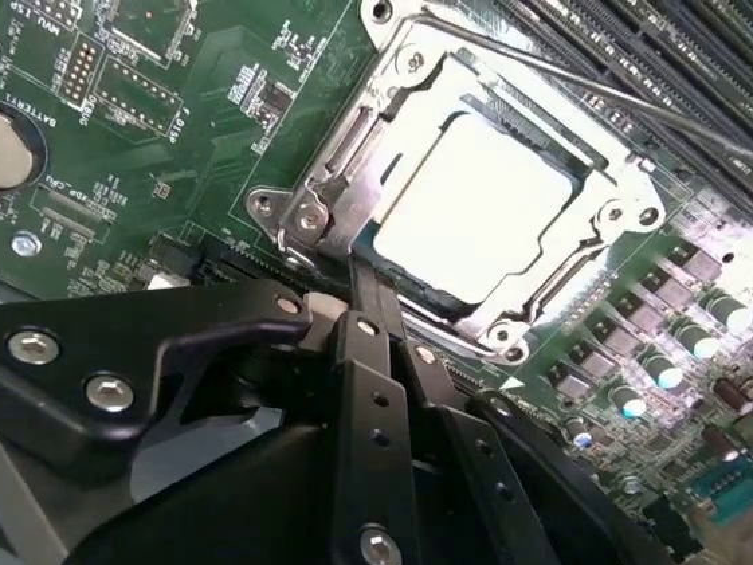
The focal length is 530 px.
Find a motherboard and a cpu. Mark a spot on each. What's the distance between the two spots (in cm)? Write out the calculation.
Motherboard: at (165, 121), depth ≈ 13.8 cm
Cpu: at (475, 195), depth ≈ 14.0 cm
Difference across the image ≈ 8.4 cm
Depth difference = 14.0 - 13.8 = 0.2 cm
Total distance = √(difference across the image² + depth difference²) = √(8.4² + 0.2²) = 8.4 cm
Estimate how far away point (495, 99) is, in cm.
13.2
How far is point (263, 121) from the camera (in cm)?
13.8
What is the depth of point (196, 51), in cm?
13.0
